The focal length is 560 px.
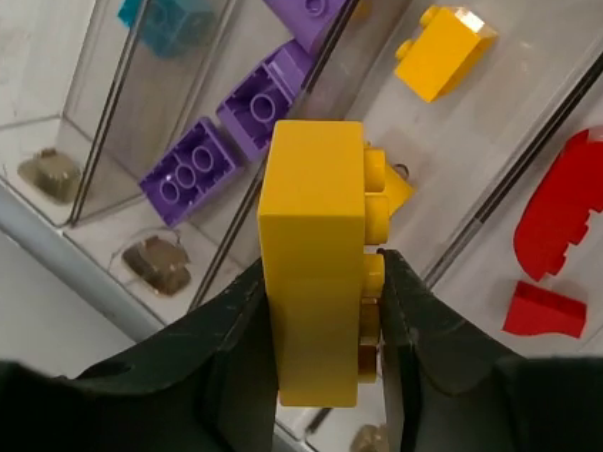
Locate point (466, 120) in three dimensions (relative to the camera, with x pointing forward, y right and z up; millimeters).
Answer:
(238, 73, 46)

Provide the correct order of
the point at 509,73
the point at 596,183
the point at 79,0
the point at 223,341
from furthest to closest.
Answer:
the point at 79,0
the point at 509,73
the point at 596,183
the point at 223,341

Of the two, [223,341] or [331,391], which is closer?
[223,341]

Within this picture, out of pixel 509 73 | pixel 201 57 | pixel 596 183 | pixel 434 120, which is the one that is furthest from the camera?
pixel 201 57

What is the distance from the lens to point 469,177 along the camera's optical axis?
247 mm

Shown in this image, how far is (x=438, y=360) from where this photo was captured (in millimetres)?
75

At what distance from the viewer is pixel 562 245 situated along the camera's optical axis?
0.208 metres

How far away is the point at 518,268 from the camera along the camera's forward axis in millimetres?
251

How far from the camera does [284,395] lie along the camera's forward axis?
0.469 feet

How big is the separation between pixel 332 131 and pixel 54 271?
46.0cm

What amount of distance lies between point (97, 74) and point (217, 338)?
28.8 centimetres

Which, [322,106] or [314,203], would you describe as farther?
[322,106]

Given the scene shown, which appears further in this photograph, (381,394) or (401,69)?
(381,394)

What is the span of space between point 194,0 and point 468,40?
14.4 cm

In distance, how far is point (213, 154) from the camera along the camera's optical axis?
0.921 feet

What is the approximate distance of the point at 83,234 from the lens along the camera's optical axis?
0.299 m

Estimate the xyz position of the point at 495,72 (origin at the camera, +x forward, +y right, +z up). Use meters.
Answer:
(0.226, 0.082, 0.065)

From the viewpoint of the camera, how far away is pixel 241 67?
28.6 cm

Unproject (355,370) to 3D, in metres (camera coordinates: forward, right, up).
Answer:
(0.135, 0.013, -0.034)

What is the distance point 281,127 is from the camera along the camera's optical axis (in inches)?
4.58

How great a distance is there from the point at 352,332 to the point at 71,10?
0.949 feet
